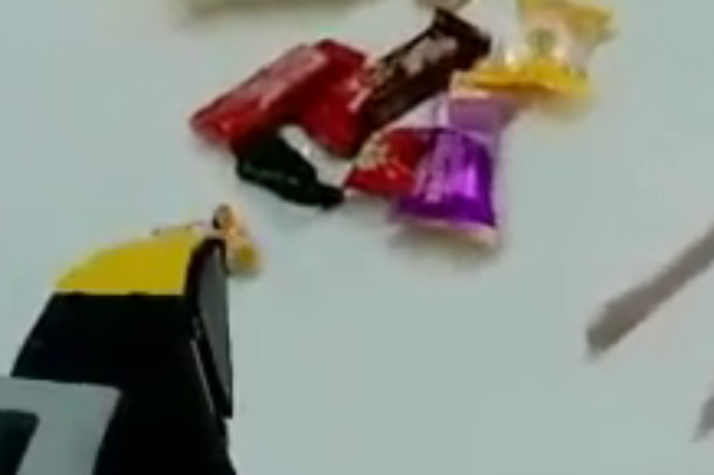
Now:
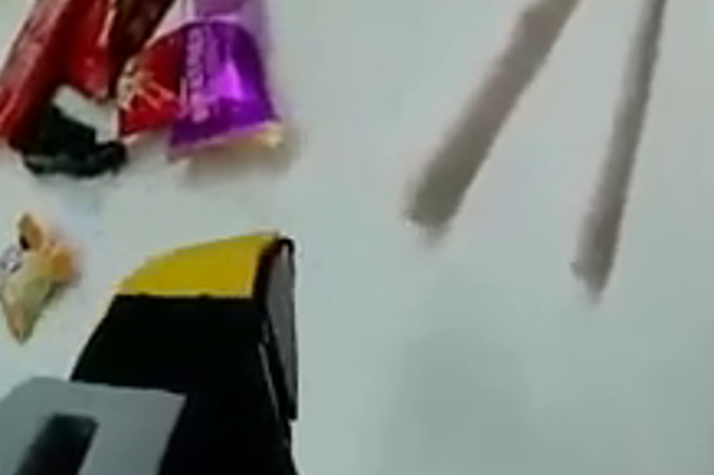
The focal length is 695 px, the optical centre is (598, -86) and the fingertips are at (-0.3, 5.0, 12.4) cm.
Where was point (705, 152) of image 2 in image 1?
out of view
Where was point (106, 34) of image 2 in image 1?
[357, 104]
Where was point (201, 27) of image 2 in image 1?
[451, 134]
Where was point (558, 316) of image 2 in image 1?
[680, 447]
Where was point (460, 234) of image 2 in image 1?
[615, 360]
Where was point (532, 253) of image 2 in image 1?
[668, 394]
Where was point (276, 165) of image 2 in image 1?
[481, 258]
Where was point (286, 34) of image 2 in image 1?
[516, 164]
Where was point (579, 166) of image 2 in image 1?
out of view
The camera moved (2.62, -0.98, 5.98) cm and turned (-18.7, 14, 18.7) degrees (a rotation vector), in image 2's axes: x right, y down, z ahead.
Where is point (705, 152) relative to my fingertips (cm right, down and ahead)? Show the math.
In image 1: out of view, so can't triangulate
Depth: about 17.5 cm
Right of the camera: about 2.8 cm
Down from the camera: about 6.3 cm
From the fingertips = (right, down, depth) - fingertips = (2.8, 6.3, 17.5) - (-0.3, 5.0, 12.4) = (3.1, 1.3, 5.1) cm
Between the fingers? no
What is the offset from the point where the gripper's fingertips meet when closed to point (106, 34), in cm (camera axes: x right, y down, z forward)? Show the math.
In image 1: (357, 104)
Lens distortion: too large to triangulate
Depth: about 19.9 cm
Right of the camera: about -17.5 cm
Down from the camera: about 4.3 cm
From the fingertips = (right, down, depth) - fingertips = (-17.5, 4.3, 19.9) - (-0.3, 5.0, 12.4) = (-17.2, -0.7, 7.5) cm
Between the fingers? no
